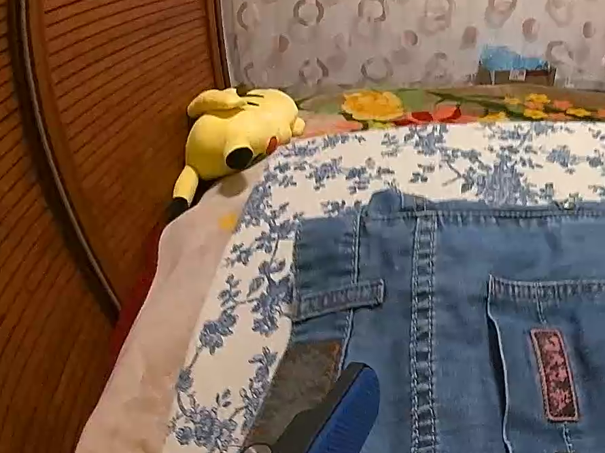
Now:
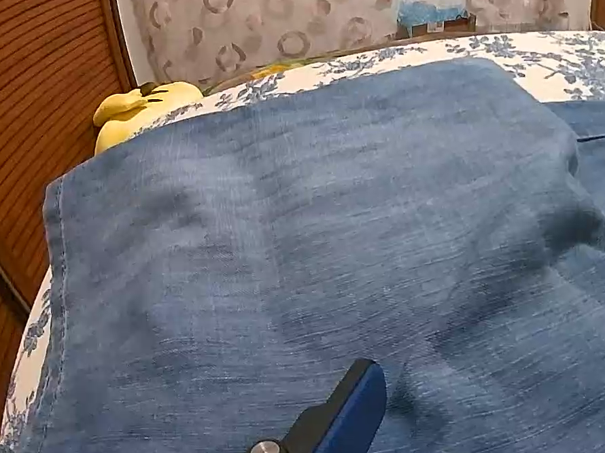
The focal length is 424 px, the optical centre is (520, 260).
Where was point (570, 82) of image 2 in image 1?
out of view
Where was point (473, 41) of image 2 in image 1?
out of view
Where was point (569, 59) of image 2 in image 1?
out of view
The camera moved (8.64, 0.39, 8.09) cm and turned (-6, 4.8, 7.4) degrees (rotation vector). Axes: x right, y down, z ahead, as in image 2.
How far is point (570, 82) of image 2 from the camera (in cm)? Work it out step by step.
In image 1: out of view, so can't triangulate
Estimated depth ≈ 29.8 cm
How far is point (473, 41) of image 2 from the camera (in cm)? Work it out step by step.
In image 1: out of view, so can't triangulate
Estimated depth ≈ 36.0 cm
